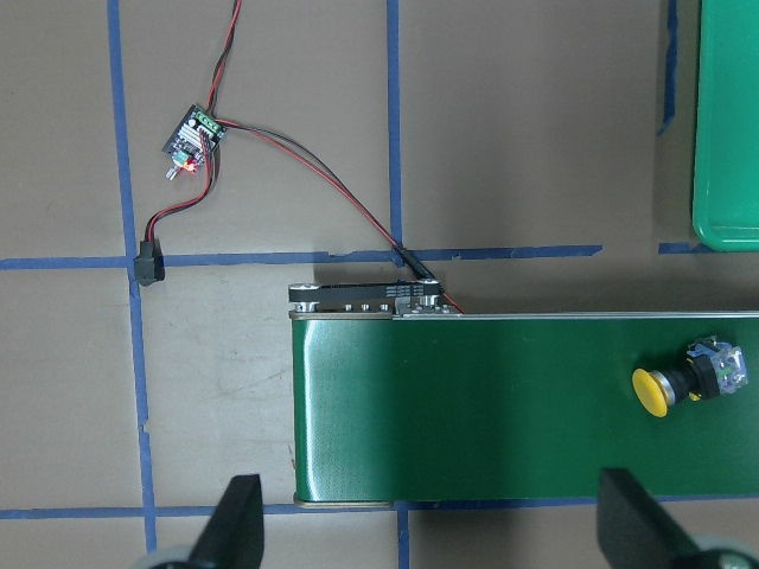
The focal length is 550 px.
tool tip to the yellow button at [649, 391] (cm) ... 33.4
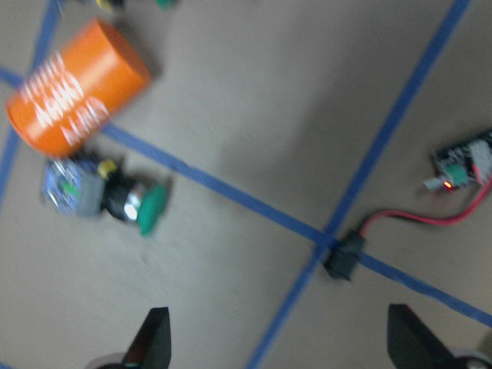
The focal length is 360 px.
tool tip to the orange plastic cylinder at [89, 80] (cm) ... 18.5
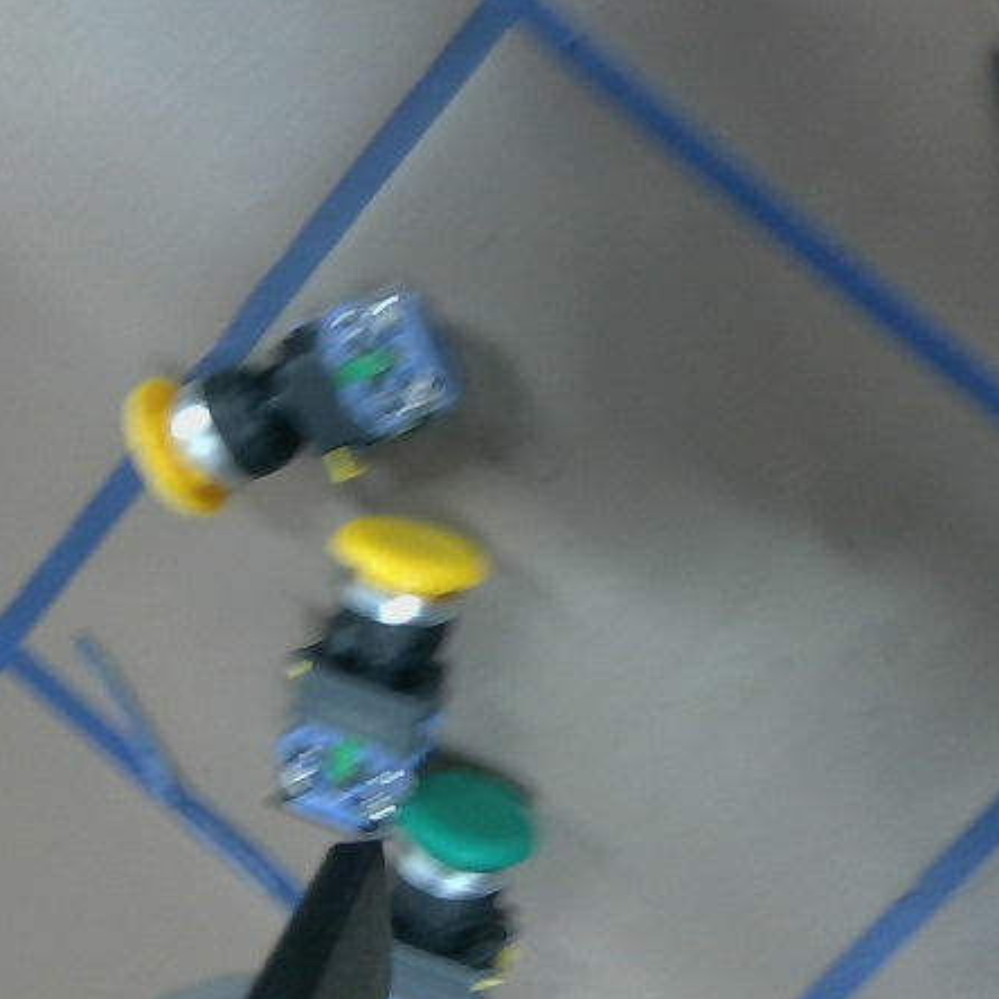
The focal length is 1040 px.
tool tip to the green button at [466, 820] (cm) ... 13.8
